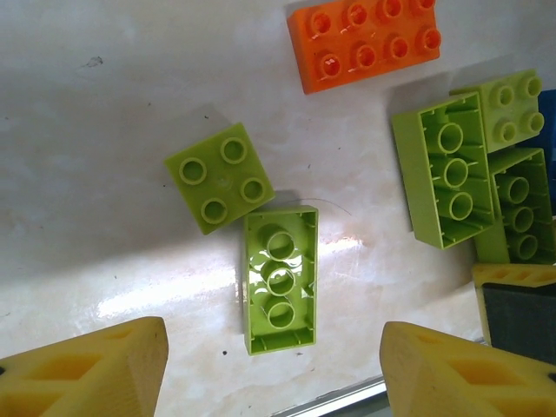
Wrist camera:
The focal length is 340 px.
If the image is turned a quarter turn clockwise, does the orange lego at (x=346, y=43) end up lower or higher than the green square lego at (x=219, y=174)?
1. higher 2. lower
2

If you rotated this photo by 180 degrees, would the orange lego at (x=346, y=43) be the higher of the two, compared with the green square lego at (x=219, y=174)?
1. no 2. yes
1

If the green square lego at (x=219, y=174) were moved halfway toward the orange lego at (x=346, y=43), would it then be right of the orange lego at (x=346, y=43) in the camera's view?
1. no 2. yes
1

